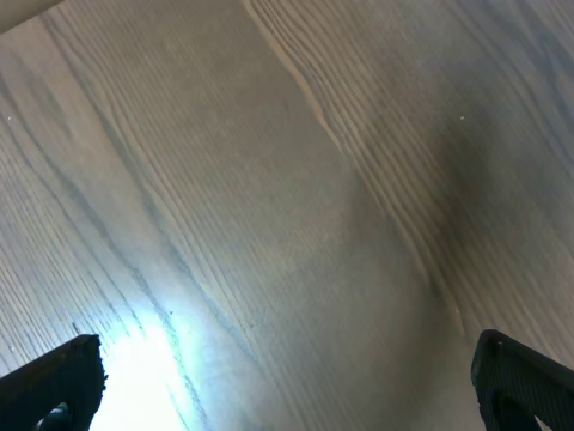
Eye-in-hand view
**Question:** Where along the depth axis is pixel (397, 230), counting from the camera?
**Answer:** 0.393 meters

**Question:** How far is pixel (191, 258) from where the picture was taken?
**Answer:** 0.377 meters

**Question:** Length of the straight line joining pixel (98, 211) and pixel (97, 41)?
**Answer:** 0.179 meters

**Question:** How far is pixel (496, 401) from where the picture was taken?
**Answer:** 0.088 meters

